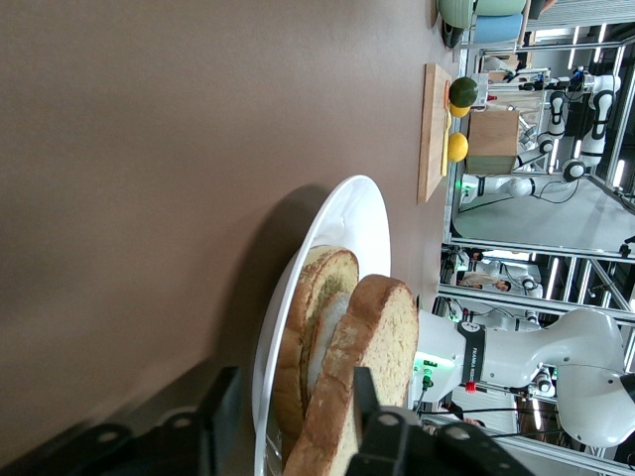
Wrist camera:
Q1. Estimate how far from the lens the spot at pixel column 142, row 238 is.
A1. 0.121 m

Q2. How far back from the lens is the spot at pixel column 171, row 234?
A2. 0.133 m

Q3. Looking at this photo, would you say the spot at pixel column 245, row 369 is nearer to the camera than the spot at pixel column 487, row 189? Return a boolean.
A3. true

